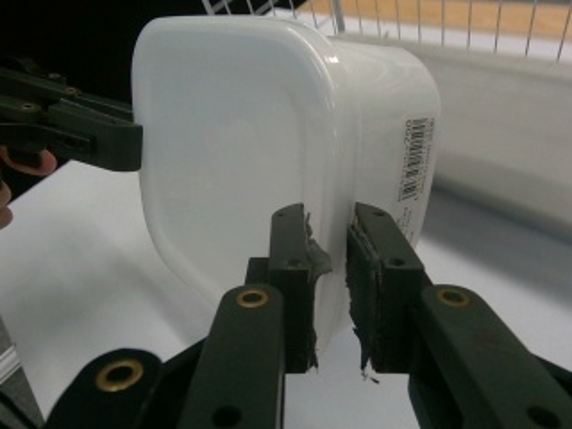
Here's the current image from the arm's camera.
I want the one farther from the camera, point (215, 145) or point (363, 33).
Point (363, 33) is farther.
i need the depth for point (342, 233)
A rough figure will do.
Around 11 cm.
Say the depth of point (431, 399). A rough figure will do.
Approximately 7 cm.
